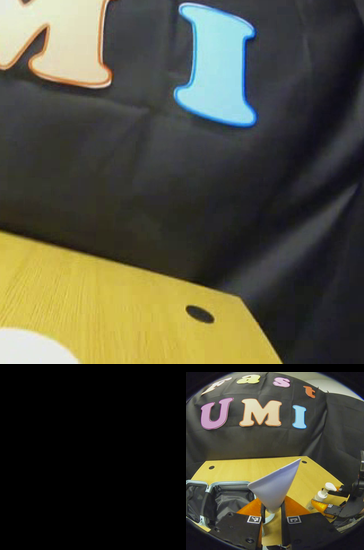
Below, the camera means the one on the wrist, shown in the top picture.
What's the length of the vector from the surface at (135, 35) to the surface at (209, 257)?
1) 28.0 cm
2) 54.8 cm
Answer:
2
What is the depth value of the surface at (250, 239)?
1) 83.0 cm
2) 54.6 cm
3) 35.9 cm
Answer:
1
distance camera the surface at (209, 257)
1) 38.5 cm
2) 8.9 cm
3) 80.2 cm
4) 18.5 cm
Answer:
3
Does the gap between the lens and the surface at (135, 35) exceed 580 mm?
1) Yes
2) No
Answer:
1
